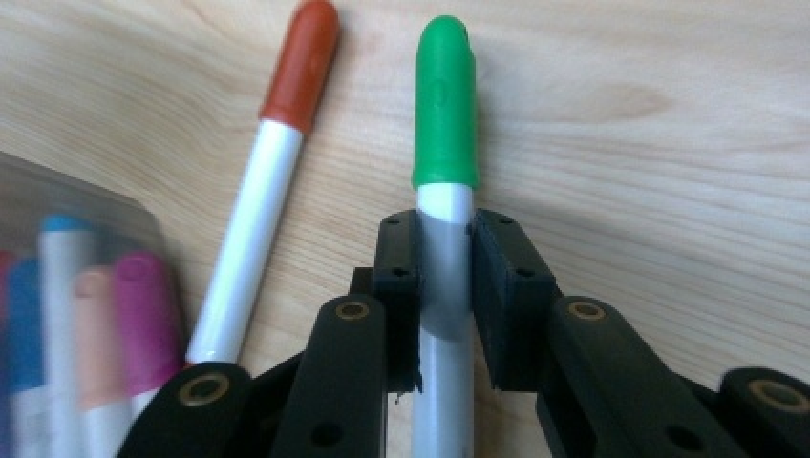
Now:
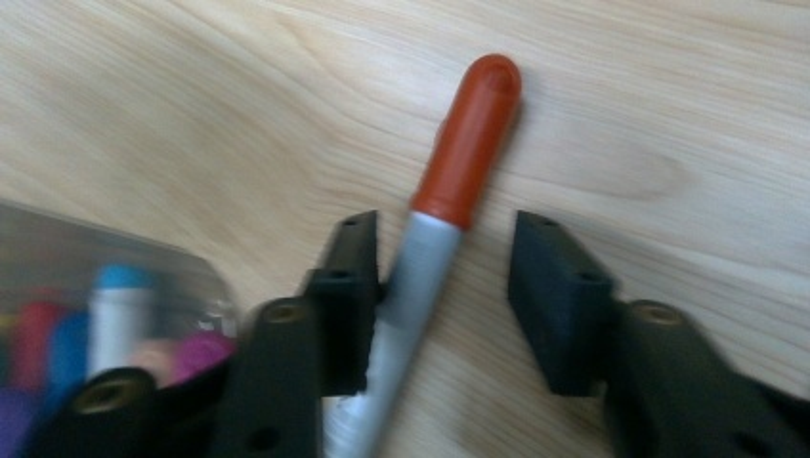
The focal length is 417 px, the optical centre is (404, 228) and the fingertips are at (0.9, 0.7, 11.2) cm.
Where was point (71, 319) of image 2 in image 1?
[24, 263]
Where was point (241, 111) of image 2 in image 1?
[156, 80]
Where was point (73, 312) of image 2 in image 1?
[26, 257]
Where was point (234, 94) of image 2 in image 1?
[148, 67]
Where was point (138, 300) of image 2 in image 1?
[81, 240]
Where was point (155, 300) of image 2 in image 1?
[96, 239]
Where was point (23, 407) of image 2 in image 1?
out of view
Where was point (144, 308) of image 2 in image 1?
[86, 245]
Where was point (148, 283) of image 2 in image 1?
[88, 226]
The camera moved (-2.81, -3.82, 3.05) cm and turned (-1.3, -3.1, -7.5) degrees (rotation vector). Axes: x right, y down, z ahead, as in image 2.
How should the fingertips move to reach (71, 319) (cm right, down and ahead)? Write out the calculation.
In image 1: (24, 263)
Lens distortion: small
Corrected for the turn = (24, 263) rotated by (1.3, 3.1, 7.5) degrees = (63, 206)
Parallax in y = 206 − 319 = -113 px
Pixels from centre = 206 − 228 = -22 px
Depth = (focal length × move down − pixels from centre × move ahead) ÷ parallax = (417 × (-3.82) − (-22) × 3.05) ÷ (-113) = (-1592.94 − (-67.1)) ÷ (-113) = -1525.84 ÷ (-113) = 13.5 cm
Right of the camera = (x − centre x) × depth ÷ focal length = (71 − 404) × 13.5 ÷ 417 = -10.8 cm
Down from the camera = (y − centre y) × depth ÷ focal length = (319 − 228) × 13.5 ÷ 417 = 2.9 cm
Offset = (right, down, depth) − fingertips = (-10.8, 2.9, 13.5) − (0.9, 0.7, 11.2) = (-11.7, 2.2, 2.3) cm
Would closing now pinch that exact spot? no
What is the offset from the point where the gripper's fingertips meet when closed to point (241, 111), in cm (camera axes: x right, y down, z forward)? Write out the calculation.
In image 1: (156, 80)
Lens distortion: small
Corrected for the turn = (156, 80) rotated by (1.3, 3.1, 7.5) degrees = (205, 45)
Parallax in y = 45 − 111 = -66 px
Pixels from centre = 45 − 228 = -183 px
Depth = (focal length × move down − pixels from centre × move ahead) ÷ parallax = (417 × (-3.82) − (-183) × 3.05) ÷ (-66) = (-1592.94 − (-558.15)) ÷ (-66) = -1034.79 ÷ (-66) = 15.7 cm
Right of the camera = (x − centre x) × depth ÷ focal length = (241 − 404) × 15.7 ÷ 417 = -6.1 cm
Down from the camera = (y − centre y) × depth ÷ focal length = (111 − 228) × 15.7 ÷ 417 = -4.4 cm
Offset = (right, down, depth) − fingertips = (-6.1, -4.4, 15.7) − (0.9, 0.7, 11.2) = (-7.0, -5.1, 4.5) cm
Would closing now pinch that exact spot? no
